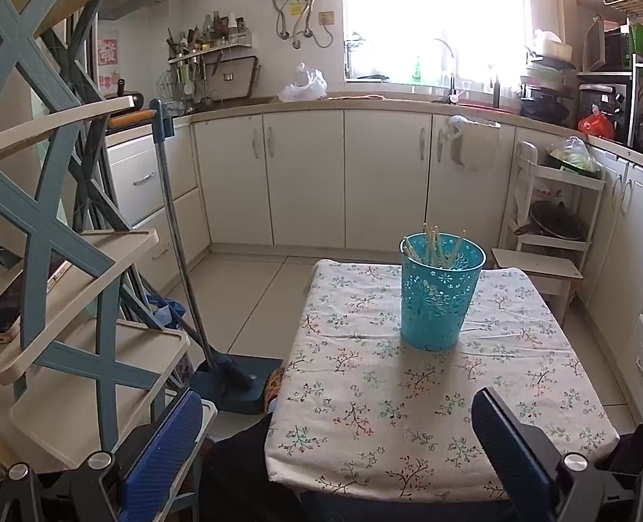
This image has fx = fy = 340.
Input: What is the depth value of the spot at x=215, y=104? Tell me briefly.
Output: Along the camera's viewing axis, the spot at x=215, y=104 is 1.90 meters out.
Input: Camera distance of the spot at x=69, y=421? Tell me briefly.
Output: The estimated depth of the spot at x=69, y=421 from the camera is 0.31 meters.
Input: How far off is the spot at x=295, y=225 from whoever took this picture? Tell me briefly.
Output: Seen from the camera, the spot at x=295, y=225 lies at a depth of 1.68 meters.
